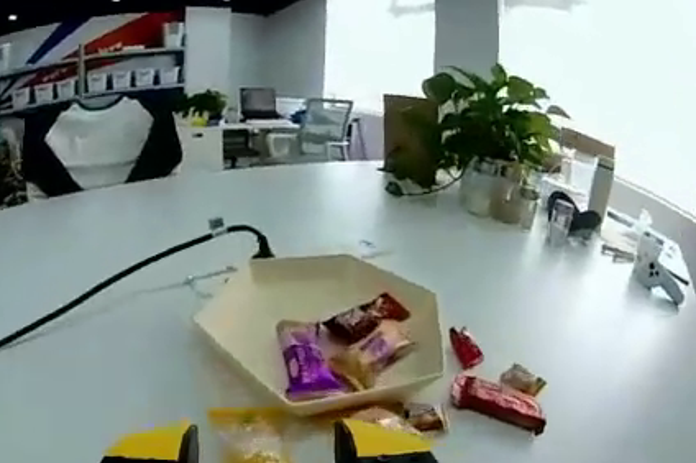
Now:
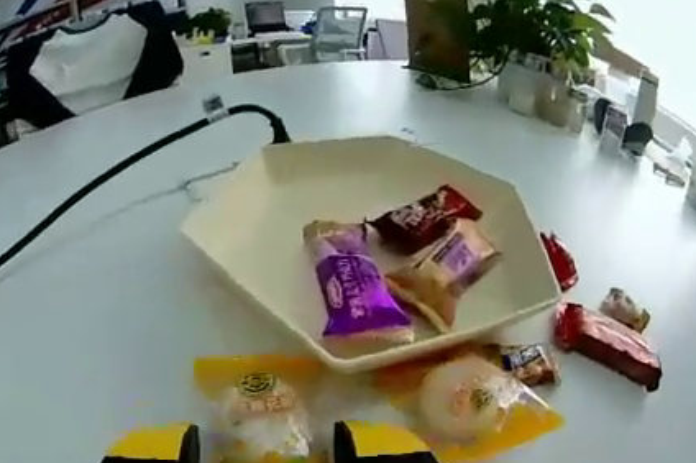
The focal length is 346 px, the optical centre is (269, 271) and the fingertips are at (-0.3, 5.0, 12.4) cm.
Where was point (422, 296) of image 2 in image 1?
[351, 372]
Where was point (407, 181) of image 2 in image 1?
[356, 289]
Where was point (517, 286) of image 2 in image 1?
[421, 366]
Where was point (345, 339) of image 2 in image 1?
[299, 395]
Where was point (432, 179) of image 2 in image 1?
[374, 289]
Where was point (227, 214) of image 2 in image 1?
[225, 310]
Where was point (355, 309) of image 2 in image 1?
[305, 378]
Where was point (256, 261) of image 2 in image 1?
[244, 345]
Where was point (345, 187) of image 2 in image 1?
[310, 291]
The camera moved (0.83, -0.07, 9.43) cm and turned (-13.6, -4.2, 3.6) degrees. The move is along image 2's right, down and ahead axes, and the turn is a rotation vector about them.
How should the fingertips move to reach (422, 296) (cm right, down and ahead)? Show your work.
In image 1: (351, 372)
Lens distortion: too large to triangulate
Depth: about 14.7 cm
Right of the camera: about 7.0 cm
Down from the camera: about 1.1 cm
Offset = (right, down, depth) - fingertips = (7.0, 1.1, 14.7) - (-0.3, 5.0, 12.4) = (7.3, -3.9, 2.3) cm
If I closed now, would that point be between the fingertips? no
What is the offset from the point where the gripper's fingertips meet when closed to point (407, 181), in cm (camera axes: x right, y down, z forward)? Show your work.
In image 1: (356, 289)
Lens distortion: too large to triangulate
Depth: about 24.8 cm
Right of the camera: about 10.8 cm
Down from the camera: about -7.0 cm
Offset = (right, down, depth) - fingertips = (10.8, -7.0, 24.8) - (-0.3, 5.0, 12.4) = (11.1, -12.0, 12.4) cm
If I closed now, would that point be between the fingertips? no
